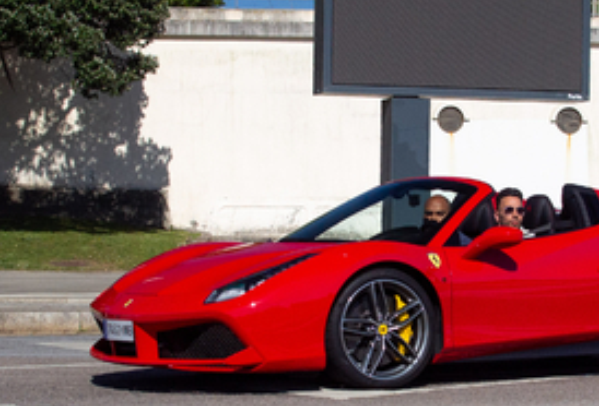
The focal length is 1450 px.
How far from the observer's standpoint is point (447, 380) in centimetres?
931

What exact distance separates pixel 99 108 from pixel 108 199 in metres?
1.90

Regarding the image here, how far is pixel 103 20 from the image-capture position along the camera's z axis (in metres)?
27.4

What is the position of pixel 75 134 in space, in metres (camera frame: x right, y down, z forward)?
(-4.61, -1.41, 30.65)

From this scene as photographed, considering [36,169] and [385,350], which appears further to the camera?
[36,169]

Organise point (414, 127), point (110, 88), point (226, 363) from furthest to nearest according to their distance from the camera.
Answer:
point (110, 88) → point (414, 127) → point (226, 363)

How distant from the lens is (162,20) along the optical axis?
1145 inches

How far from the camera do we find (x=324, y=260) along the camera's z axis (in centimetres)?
861

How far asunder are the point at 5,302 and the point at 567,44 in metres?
7.03

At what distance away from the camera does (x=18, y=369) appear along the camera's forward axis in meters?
10.0

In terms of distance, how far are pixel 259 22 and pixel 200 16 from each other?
1223 millimetres

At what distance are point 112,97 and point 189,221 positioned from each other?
2.98 m

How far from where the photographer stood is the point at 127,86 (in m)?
29.6

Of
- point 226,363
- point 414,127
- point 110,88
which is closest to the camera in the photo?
point 226,363

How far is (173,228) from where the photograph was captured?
99.5 ft

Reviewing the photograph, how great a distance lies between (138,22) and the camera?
90.4ft

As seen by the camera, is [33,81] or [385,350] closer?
[385,350]

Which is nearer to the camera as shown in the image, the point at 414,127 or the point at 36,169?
the point at 414,127

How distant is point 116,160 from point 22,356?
19769 mm

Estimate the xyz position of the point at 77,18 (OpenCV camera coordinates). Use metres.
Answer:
(-3.99, -3.33, 26.91)

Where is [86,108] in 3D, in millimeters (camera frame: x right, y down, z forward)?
(-4374, -1948, 30595)

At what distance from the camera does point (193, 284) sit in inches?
335

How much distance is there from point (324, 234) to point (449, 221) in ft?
2.90
